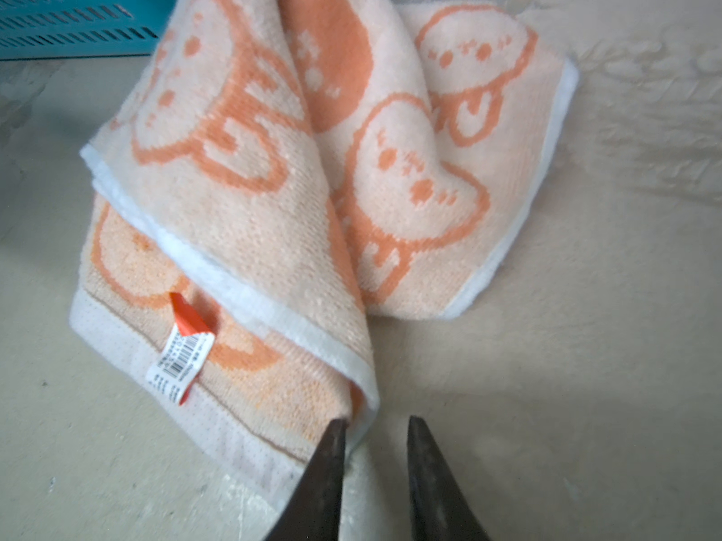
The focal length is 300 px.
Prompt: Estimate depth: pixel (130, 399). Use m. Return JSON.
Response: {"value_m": 0.14}

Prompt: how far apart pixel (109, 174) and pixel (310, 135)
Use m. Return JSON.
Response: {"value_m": 0.07}

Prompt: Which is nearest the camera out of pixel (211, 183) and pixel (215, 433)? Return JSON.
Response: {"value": "pixel (211, 183)"}

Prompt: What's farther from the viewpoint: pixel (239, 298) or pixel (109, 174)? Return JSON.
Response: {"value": "pixel (109, 174)"}

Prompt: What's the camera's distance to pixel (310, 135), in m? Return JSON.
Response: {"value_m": 0.09}

